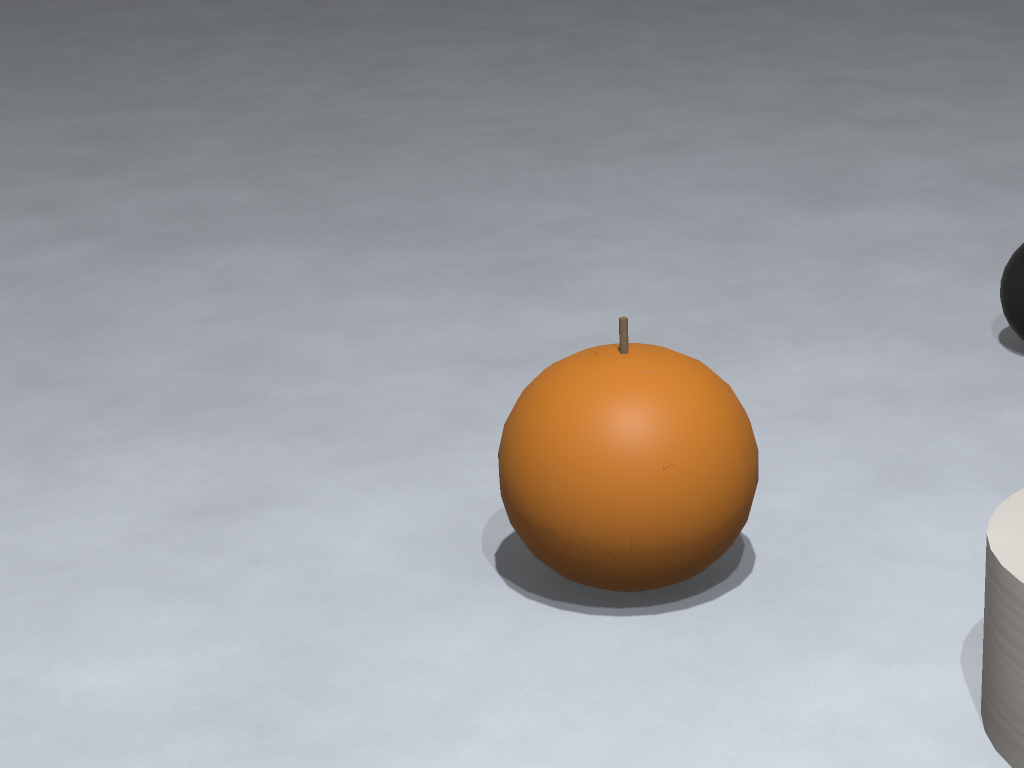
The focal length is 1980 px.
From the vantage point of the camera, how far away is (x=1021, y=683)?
454 mm

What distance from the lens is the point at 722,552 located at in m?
0.55

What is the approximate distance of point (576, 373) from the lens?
54.7 centimetres

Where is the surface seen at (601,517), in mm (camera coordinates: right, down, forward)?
(24, 36, 531)

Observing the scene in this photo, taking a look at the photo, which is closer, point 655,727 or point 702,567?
point 655,727

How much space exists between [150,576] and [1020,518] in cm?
25.8

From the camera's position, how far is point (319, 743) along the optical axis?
490 mm

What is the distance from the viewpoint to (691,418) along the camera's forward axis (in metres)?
0.54

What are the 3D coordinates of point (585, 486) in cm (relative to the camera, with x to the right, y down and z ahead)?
(2.0, 2.7, 53.1)

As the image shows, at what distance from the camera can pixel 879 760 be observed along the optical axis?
0.47m

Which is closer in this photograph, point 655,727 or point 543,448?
point 655,727

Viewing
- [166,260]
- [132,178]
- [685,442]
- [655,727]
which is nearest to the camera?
[655,727]

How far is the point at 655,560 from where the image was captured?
53.8cm

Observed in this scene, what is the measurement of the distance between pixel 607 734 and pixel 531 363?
29.6 centimetres

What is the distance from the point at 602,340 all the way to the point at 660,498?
267 millimetres

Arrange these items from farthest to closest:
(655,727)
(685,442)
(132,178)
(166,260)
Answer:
(132,178), (166,260), (685,442), (655,727)

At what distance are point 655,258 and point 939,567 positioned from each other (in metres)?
0.35

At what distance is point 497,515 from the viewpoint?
624mm

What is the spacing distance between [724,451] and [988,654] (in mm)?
98

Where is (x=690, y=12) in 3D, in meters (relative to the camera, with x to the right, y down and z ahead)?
(0.146, -0.303, 1.615)

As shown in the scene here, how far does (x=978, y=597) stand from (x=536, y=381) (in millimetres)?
137

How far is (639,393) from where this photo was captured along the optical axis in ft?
1.76
